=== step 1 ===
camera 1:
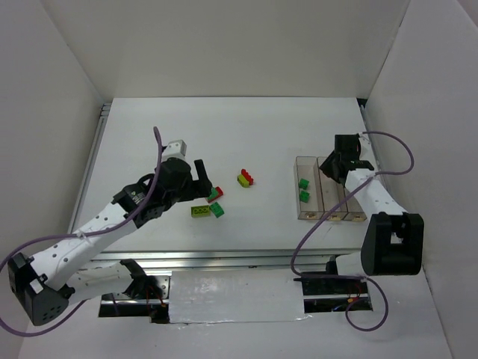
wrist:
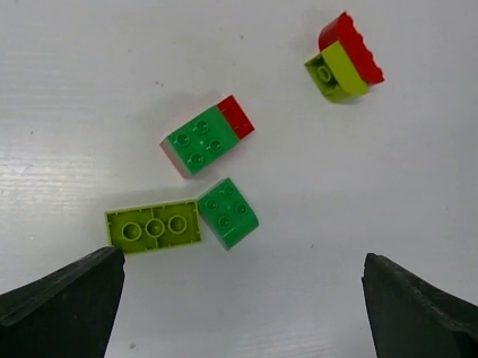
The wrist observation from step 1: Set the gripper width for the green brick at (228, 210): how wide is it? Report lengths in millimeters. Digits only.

33

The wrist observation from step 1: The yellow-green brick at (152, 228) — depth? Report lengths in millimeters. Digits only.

317

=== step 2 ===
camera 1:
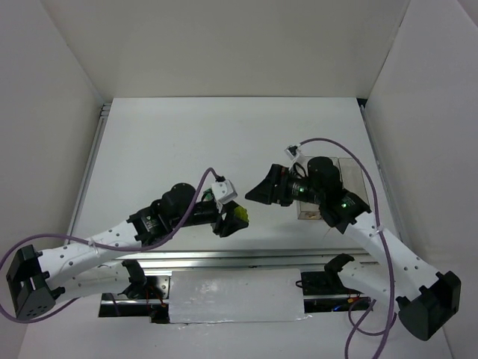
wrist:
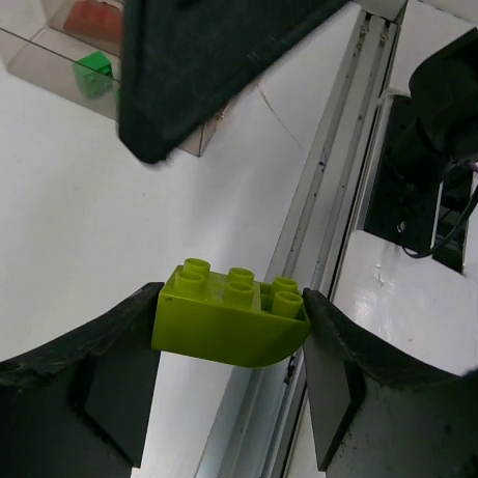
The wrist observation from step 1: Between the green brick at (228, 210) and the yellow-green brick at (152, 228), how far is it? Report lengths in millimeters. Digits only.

57

